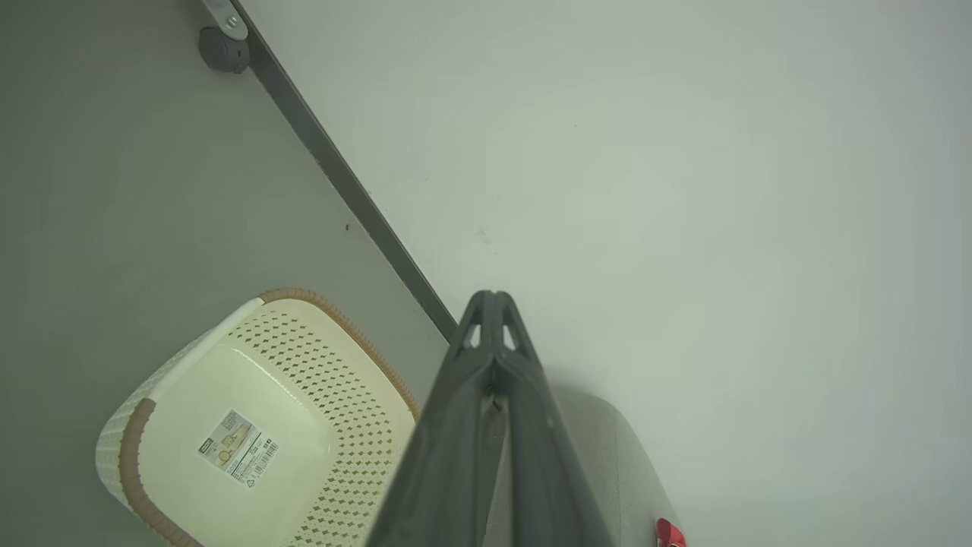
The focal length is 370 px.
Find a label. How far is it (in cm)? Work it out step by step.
Position in the image: (238, 449)
Opposite edges: (214, 429), (265, 469)
Size in the image = √((265 - 214)² + (469 - 429)²) = 65 px
Physical size ≈ 7.9 cm
Depth = focal length · physical size / size in the image = 370 · 7.9 / 65 = 45.0 cm
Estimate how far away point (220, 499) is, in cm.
39.3
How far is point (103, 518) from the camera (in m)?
0.309
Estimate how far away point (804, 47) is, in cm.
39.9
